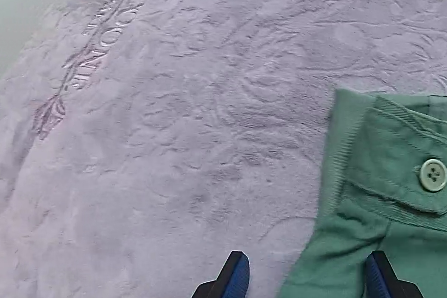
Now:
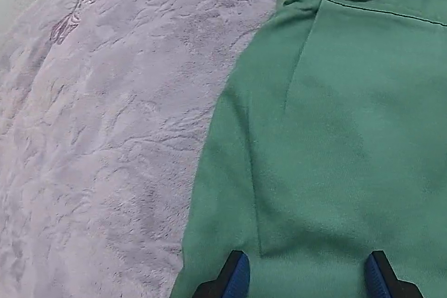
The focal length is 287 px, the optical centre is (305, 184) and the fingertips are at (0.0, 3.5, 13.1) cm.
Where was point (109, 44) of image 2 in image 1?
[97, 173]
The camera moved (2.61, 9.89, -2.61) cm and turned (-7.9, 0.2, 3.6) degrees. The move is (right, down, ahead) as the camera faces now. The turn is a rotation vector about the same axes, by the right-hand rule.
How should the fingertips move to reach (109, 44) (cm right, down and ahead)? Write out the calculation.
In image 1: (97, 173)
Lens distortion: too large to triangulate
Depth by eye ≈ 17.8 cm
Right of the camera ≈ -16.5 cm
Down from the camera ≈ -11.7 cm
Offset = (right, down, depth) − fingertips = (-16.5, -11.7, 17.8) − (0.0, 3.5, 13.1) = (-16.5, -15.2, 4.7) cm
Between the fingers? no
